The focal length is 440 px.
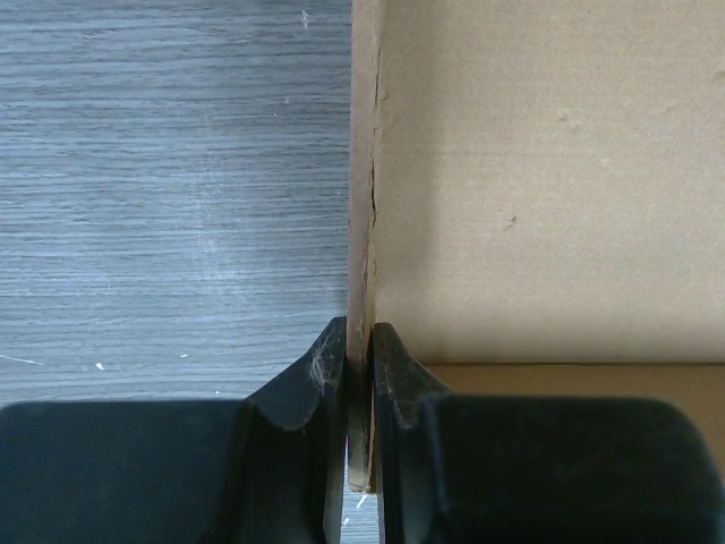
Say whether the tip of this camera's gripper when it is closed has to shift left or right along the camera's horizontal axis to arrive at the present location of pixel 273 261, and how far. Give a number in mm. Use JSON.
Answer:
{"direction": "left", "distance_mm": 31}

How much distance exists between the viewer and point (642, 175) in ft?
0.496

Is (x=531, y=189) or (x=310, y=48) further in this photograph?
(x=531, y=189)

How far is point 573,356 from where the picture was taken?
183 millimetres

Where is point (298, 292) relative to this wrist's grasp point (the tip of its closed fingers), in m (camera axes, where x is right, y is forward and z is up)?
(-0.022, 0.020, 0.010)

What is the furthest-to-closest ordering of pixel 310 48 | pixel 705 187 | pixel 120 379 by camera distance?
pixel 120 379, pixel 705 187, pixel 310 48

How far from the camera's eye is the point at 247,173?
149 mm

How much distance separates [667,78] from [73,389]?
0.253m

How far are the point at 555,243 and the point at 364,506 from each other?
15.9 cm

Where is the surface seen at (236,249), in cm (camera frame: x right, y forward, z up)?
(-4.6, 16.1, 0.9)

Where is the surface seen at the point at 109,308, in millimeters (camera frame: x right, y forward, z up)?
(-99, 171, -14)

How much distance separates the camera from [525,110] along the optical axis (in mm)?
142

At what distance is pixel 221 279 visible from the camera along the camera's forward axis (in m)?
0.166

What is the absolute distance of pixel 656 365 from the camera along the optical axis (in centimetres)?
18.5

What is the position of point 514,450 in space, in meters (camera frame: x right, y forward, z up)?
(0.011, 0.032, -0.013)

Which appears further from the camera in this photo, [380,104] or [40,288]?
[40,288]

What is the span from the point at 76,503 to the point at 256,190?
0.428 ft

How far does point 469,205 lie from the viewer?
0.510ft

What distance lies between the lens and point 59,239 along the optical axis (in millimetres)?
159

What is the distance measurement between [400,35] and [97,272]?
0.443 feet

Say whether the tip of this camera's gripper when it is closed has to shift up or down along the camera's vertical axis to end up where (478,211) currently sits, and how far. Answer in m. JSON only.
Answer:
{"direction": "up", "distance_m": 0.039}

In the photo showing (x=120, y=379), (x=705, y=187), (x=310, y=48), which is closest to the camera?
(x=310, y=48)

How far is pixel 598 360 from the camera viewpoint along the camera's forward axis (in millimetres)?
184

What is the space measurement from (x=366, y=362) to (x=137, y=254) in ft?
0.316

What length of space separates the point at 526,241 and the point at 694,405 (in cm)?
9.2

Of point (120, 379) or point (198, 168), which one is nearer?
point (198, 168)

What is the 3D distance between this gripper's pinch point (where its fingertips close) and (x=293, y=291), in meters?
0.033
